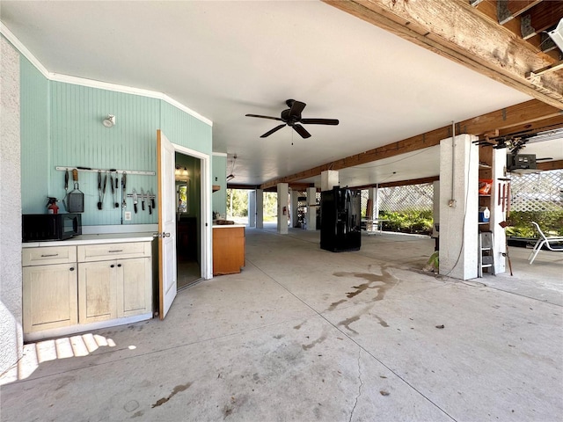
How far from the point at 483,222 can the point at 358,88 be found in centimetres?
340

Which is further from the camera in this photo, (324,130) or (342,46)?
(324,130)

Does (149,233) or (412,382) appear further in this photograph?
(149,233)

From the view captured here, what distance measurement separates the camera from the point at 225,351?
1931 mm

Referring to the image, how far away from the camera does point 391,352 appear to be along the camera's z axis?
1.92 metres

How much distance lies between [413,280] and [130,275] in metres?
4.04

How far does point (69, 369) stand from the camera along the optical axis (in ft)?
5.59

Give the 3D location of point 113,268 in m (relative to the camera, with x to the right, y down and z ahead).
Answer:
(-1.67, 0.57, 2.31)

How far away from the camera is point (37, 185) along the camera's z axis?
237 cm

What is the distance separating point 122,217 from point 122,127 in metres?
1.12

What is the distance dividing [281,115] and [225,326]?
9.30 feet

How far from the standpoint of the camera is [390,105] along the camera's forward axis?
3.39 m

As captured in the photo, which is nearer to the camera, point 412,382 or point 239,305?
point 412,382

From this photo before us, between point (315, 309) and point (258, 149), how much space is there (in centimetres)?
431

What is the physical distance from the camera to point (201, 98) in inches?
124

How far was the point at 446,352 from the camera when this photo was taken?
1920 millimetres

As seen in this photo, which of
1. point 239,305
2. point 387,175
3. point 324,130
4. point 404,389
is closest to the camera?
point 404,389

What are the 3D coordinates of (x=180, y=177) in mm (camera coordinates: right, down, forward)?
(-2769, -931, 6410)

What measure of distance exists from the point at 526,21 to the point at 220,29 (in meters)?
2.47

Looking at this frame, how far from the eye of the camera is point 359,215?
668 cm

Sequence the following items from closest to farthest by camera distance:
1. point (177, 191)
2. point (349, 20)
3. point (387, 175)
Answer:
point (349, 20) < point (177, 191) < point (387, 175)

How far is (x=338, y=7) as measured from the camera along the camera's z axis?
4.19 feet

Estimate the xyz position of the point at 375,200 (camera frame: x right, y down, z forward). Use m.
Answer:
(5.03, -0.54, 12.51)
